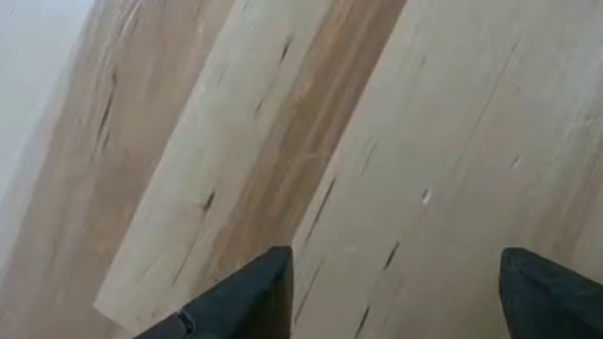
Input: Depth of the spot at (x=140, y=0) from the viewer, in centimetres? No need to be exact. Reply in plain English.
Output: Close to 15 centimeters.
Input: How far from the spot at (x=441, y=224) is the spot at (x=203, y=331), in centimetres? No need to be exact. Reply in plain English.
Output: It comes to 6 centimeters.
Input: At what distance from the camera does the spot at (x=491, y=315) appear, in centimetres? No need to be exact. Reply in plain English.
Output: The camera is 11 centimeters from the spot at (x=491, y=315).
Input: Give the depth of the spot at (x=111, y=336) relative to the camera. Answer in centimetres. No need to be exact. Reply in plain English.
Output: Close to 14 centimeters.
